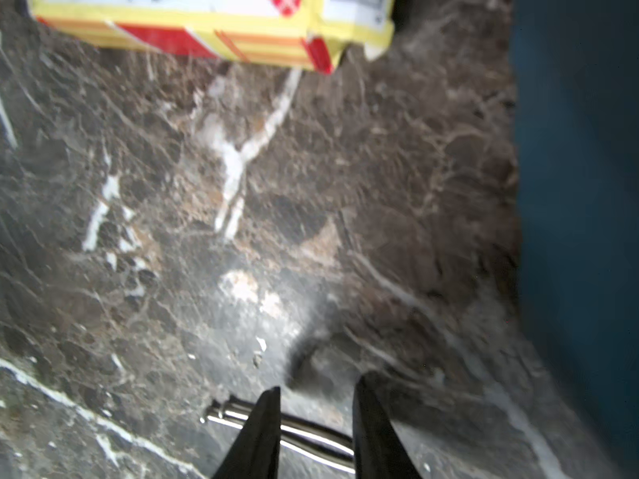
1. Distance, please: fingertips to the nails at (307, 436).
around 2.3 cm
